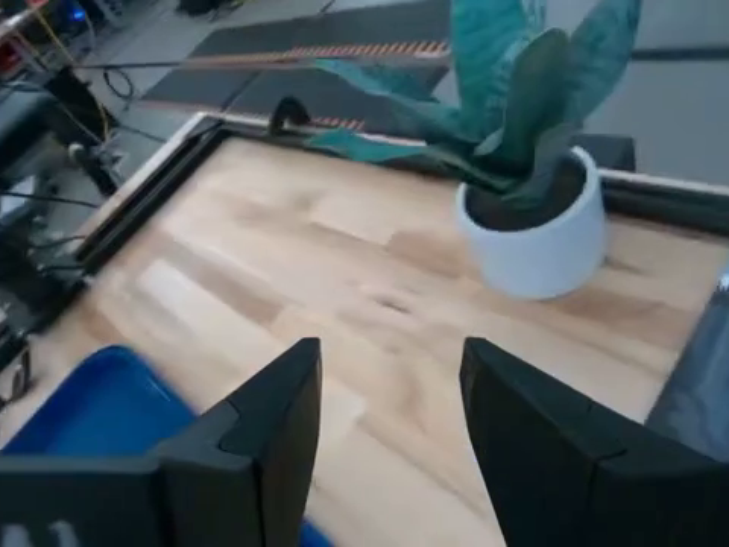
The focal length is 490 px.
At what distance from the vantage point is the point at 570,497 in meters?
0.063

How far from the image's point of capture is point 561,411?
0.072 metres

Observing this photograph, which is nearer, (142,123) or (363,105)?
(363,105)

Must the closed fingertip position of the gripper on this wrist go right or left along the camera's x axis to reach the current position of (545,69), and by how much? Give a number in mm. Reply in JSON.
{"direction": "right", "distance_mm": 67}

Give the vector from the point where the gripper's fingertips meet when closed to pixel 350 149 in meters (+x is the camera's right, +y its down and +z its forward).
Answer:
(-0.014, -0.083, 0.144)

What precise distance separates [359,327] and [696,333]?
248mm

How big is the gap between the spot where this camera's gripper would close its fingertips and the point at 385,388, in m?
0.292

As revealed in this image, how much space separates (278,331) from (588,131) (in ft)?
5.415

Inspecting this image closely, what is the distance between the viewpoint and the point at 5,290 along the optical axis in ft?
2.141

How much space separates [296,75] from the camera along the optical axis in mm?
3272

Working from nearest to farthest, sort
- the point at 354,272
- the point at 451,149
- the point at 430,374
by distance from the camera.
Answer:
1. the point at 451,149
2. the point at 430,374
3. the point at 354,272

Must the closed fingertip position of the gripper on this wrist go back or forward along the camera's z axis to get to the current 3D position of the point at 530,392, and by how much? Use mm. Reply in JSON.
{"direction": "back", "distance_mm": 32}

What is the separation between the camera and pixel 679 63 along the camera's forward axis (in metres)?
1.787

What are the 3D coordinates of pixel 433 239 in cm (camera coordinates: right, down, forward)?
(6.5, -3.2, 47.0)

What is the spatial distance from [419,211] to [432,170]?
54 millimetres

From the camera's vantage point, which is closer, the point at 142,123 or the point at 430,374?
the point at 430,374

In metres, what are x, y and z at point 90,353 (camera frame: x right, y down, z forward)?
(-0.341, 0.099, 0.599)

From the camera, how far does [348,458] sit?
1.206ft

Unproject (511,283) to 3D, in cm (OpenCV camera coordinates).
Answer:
(11.0, 0.8, 37.8)

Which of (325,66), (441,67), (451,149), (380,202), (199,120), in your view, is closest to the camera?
(325,66)

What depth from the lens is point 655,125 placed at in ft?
5.411

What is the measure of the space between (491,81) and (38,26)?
6.041 metres

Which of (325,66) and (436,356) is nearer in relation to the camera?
(325,66)

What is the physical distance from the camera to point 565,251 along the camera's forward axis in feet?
1.131

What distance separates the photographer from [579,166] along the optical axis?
1.145 ft

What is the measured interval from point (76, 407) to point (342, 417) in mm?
342

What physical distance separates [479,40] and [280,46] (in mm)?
3848
